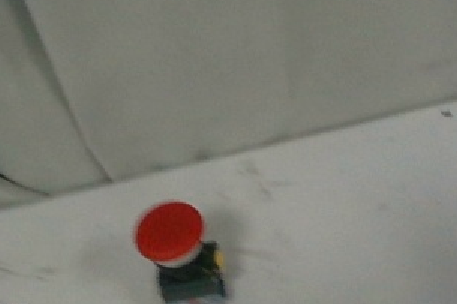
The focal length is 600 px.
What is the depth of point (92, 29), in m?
0.32
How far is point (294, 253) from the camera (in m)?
0.37
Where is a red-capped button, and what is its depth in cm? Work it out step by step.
Pixel: (170, 228)
Endpoints: (137, 232), (201, 232)
Size in pixels = 201 - 137 = 64 px
Real size ≈ 3.5 cm
Depth = focal length · real size / size in pixels = 600 · 3.5 / 64 = 32.8 cm
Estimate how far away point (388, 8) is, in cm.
33.8
